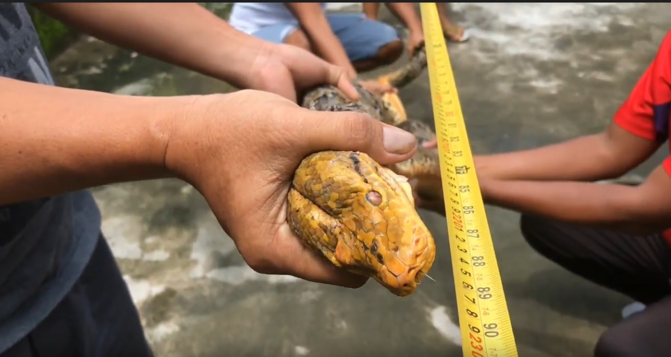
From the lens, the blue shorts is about 165 cm away.
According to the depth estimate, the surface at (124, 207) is 139 cm from the camera.
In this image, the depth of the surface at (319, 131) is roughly 52 cm.
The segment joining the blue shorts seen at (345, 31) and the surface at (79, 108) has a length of 121 cm.
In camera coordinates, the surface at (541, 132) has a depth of 151 cm.
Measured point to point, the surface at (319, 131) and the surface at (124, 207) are 97 cm apart.
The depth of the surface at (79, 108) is 49 cm.
